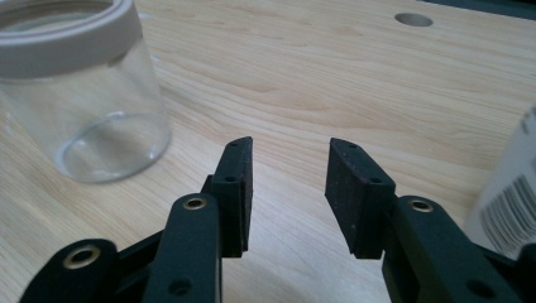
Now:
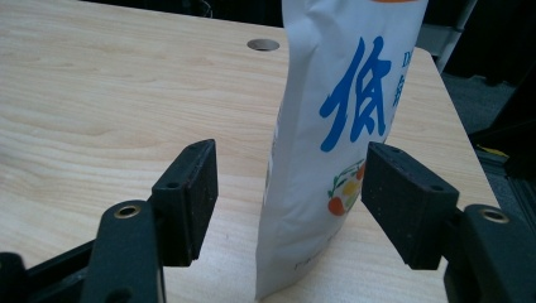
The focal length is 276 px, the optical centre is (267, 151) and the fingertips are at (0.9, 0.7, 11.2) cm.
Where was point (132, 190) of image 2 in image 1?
[310, 151]
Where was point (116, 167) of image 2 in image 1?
[290, 126]
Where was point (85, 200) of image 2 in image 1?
[266, 152]
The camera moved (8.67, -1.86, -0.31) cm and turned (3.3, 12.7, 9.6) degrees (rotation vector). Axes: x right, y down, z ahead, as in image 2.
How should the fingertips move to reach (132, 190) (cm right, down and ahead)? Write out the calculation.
In image 1: (310, 151)
Lens distortion: small
Corrected for the turn = (310, 151) rotated by (-3.3, -12.7, -9.6) degrees = (249, 165)
Parallax in x = 249 − 132 = 117 px
Pixels from centre = 249 − 267 = -18 px
Depth = (focal length × move right − pixels from centre × move ahead) ÷ parallax = (276 × 8.67 − (-18) × (-0.31)) ÷ 117 = (2392.92 − 5.58) ÷ 117 = 2387.34 ÷ 117 = 20.4 cm
Right of the camera = (x − centre x) × depth ÷ focal length = (132 − 267) × 20.4 ÷ 276 = -10.0 cm
Down from the camera = (y − centre y) × depth ÷ focal length = (190 − 151) × 20.4 ÷ 276 = 2.9 cm
Offset = (right, down, depth) − fingertips = (-10.0, 2.9, 20.4) − (0.9, 0.7, 11.2) = (-10.9, 2.2, 9.2) cm
Would closing now pinch that exact spot? no
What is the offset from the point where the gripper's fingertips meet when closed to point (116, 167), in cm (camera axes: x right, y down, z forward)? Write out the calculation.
In image 1: (290, 126)
Lens distortion: small
Corrected for the turn = (290, 126) rotated by (-3.3, -12.7, -9.6) degrees = (226, 143)
Parallax in x = 226 − 116 = 110 px
Pixels from centre = 226 − 267 = -41 px
Depth = (focal length × move right − pixels from centre × move ahead) ÷ parallax = (276 × 8.67 − (-41) × (-0.31)) ÷ 110 = (2392.92 − 12.71) ÷ 110 = 2380.21 ÷ 110 = 21.6 cm
Right of the camera = (x − centre x) × depth ÷ focal length = (116 − 267) × 21.6 ÷ 276 = -11.8 cm
Down from the camera = (y − centre y) × depth ÷ focal length = (167 − 151) × 21.6 ÷ 276 = 1.3 cm
Offset = (right, down, depth) − fingertips = (-11.8, 1.3, 21.6) − (0.9, 0.7, 11.2) = (-12.7, 0.6, 10.4) cm
Would closing now pinch that exact spot? no
